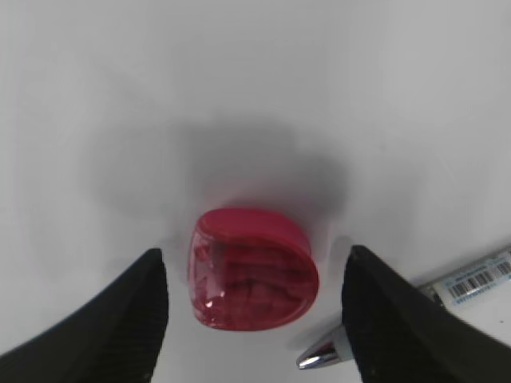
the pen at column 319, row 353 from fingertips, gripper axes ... 0.02 metres right; 0.04 metres down; 0.00 metres forward
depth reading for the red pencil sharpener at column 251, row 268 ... 0.12 metres
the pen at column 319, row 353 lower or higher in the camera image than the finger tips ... lower
